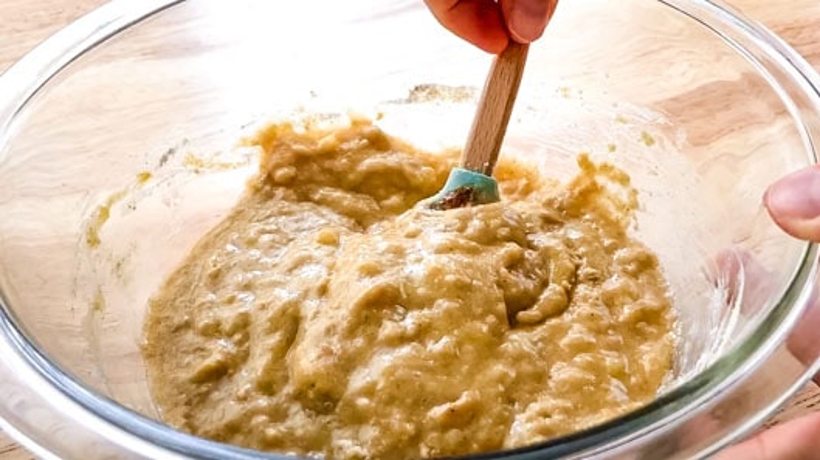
The rubber spatula seen at (x=484, y=135) is at a depth of 624 millimetres.
The spot at pixel (x=802, y=285) sits 516 millimetres from the camera.
The spot at pixel (x=527, y=312) has a depth from the camera of 591 millimetres.
From the viewpoint, the spot at pixel (x=419, y=22) is farther than the spot at pixel (x=803, y=151) by approximately 116 millimetres.
The spot at pixel (x=527, y=312) and the rubber spatula seen at (x=484, y=135) are 83 millimetres apart.
distance from the spot at pixel (x=803, y=151) to the spot at pixel (x=802, y=285) is roughly 80 millimetres
